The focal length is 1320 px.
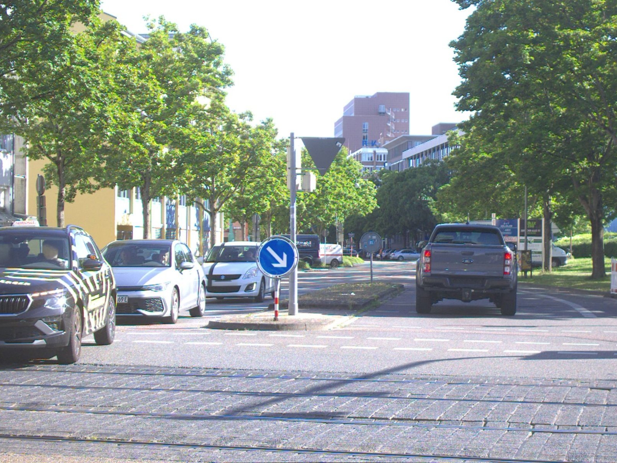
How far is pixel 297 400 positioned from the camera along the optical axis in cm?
1129

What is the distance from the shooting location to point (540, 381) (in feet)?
43.3

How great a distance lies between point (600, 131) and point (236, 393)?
3804 cm

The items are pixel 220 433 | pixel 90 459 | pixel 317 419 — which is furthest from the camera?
pixel 317 419

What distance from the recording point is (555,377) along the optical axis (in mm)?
13704

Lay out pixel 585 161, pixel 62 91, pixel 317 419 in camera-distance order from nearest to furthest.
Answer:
pixel 317 419, pixel 62 91, pixel 585 161

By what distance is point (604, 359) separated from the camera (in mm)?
15865

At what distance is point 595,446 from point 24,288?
7127 mm

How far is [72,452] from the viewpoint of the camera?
852 centimetres

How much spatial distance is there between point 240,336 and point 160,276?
3.52 m

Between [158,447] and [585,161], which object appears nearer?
[158,447]

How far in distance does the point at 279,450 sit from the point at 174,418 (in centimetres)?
183

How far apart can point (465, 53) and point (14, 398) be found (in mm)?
42867

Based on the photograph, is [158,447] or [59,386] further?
[59,386]

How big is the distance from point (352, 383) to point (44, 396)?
119 inches

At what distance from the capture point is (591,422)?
9.99m

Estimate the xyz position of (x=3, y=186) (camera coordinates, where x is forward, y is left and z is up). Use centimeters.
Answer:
(5826, 1344, 194)

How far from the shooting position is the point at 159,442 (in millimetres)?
8897

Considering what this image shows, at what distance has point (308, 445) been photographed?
28.8ft

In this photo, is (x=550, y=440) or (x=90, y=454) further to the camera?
(x=550, y=440)

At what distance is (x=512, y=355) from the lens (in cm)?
1658

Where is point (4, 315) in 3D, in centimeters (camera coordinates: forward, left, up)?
(1392, 320, -87)

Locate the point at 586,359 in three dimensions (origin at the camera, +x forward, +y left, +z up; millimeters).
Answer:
(15864, -3343, -1527)
